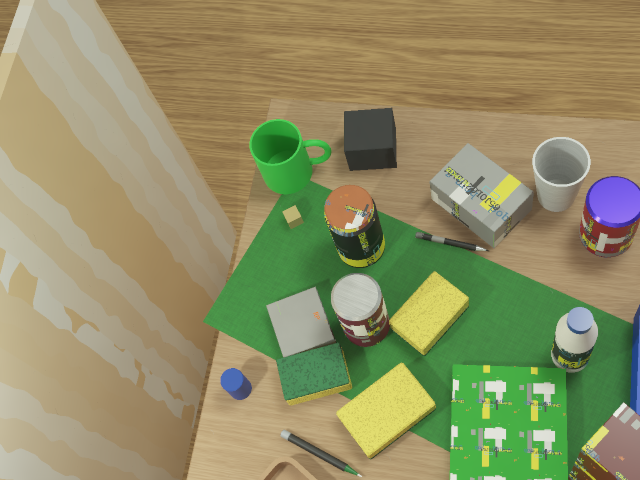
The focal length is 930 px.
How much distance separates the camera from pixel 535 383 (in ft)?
3.992

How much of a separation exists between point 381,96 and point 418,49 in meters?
0.151

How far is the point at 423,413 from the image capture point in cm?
121.5

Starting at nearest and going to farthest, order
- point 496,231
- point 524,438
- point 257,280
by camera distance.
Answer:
1. point 524,438
2. point 496,231
3. point 257,280

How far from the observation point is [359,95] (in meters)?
2.171

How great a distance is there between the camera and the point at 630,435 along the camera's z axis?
3.261 ft

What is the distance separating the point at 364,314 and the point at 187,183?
2.233 feet

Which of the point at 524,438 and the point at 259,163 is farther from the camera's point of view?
the point at 259,163

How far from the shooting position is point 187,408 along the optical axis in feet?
6.140

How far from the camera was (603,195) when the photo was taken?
1207 mm

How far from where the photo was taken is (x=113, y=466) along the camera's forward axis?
154.5cm

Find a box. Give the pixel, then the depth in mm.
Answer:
[370, 139], 1351 mm

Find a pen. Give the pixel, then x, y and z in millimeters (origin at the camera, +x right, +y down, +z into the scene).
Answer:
[318,452], at (-2, 282, 1235)

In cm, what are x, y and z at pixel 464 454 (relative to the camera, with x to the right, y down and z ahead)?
(18.6, 27.6, 119.6)

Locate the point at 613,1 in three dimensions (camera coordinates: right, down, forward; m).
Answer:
(0.682, -0.554, 2.158)

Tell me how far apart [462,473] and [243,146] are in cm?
116.6

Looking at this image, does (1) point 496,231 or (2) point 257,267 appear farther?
(2) point 257,267

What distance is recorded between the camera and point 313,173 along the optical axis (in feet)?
4.648

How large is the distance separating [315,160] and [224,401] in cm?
38.0
